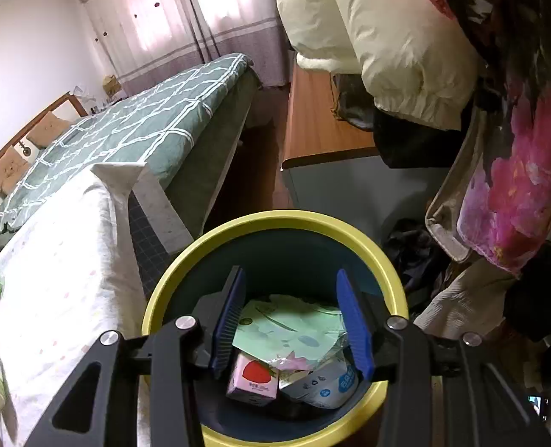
How far is the surface at (144, 119) located from the surface at (490, 281)?
=> About 61 inches apart.
Compare the depth of the surface at (190, 14) and the surface at (205, 187). Which is farther?
=> The surface at (190, 14) is the more distant one.
Guess how far the surface at (99, 308) is from the lens.
=> Depth: 8 inches.
Guess how far the surface at (322, 287) is from the lens.
=> 12 inches.
Estimate depth: the surface at (382, 149).
=> It's 14 inches away.
Report the point-to-point distance between the surface at (190, 14) and the surface at (205, 187).
=> 95 inches or so.
What's the distance to the surface at (490, 281) from the camera position?
=> It's 9 inches away.
